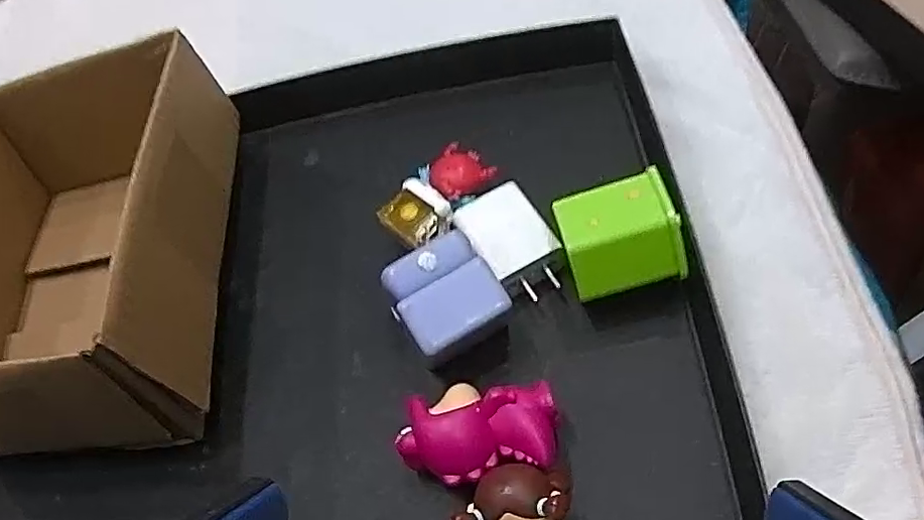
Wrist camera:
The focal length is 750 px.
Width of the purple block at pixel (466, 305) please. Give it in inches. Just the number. 1.1
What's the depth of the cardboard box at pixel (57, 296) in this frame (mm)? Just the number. 360
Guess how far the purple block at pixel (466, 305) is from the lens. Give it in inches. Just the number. 11.7
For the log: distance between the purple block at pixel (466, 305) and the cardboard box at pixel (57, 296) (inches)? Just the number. 9.6
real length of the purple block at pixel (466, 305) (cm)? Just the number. 4.1
